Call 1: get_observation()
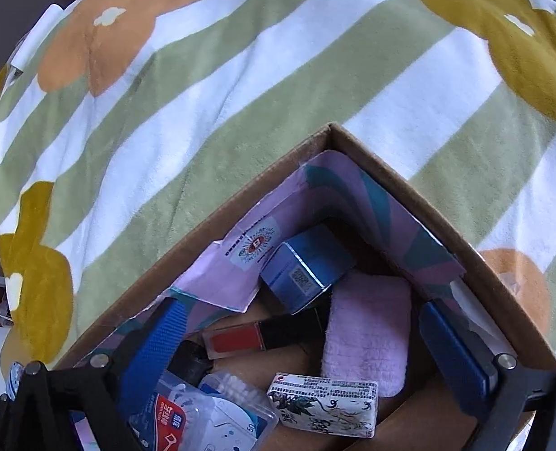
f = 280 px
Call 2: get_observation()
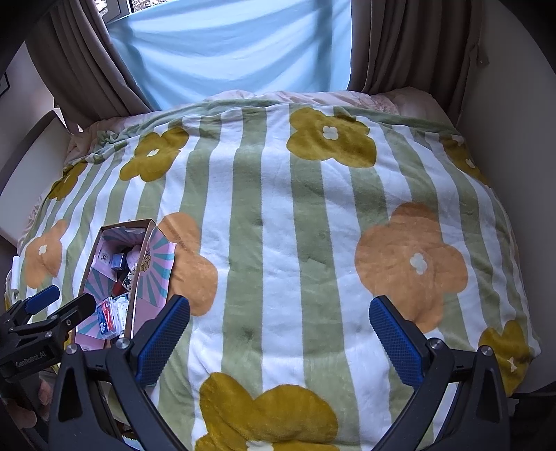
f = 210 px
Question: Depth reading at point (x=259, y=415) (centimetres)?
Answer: 24.1

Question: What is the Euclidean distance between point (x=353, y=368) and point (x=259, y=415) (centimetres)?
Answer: 16.9

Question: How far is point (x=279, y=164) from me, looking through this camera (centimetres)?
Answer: 48.3

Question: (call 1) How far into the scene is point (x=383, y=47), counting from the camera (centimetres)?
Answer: 19.5

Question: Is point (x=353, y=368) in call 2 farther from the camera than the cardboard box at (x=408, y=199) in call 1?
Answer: Yes

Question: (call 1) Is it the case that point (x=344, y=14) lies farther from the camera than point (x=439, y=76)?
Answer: Yes

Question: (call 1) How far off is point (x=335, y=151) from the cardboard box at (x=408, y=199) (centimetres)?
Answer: 3.7

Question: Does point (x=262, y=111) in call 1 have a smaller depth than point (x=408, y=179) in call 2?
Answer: Yes

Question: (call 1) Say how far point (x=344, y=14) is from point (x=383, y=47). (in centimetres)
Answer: 6.1

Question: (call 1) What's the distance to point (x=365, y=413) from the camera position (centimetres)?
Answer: 11.7

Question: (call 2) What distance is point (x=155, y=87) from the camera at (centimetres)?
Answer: 75.9

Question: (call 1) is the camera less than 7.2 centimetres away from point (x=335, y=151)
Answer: No

